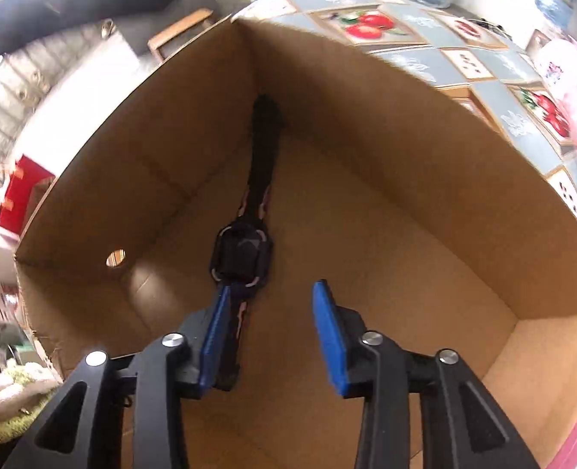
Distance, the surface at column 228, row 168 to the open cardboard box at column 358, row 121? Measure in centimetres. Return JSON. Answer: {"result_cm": 12.0}
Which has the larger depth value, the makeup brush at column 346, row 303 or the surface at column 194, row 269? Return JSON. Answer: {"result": null}
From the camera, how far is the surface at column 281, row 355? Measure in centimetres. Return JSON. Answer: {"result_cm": 17.6}
